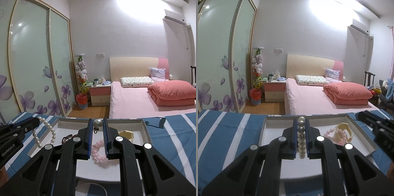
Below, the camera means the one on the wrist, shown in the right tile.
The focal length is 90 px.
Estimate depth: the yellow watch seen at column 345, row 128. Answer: ~27.8 centimetres.
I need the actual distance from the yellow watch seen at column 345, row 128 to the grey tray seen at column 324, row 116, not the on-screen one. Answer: ~9.3 centimetres.
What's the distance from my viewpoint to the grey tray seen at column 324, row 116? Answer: ~33.2 centimetres.
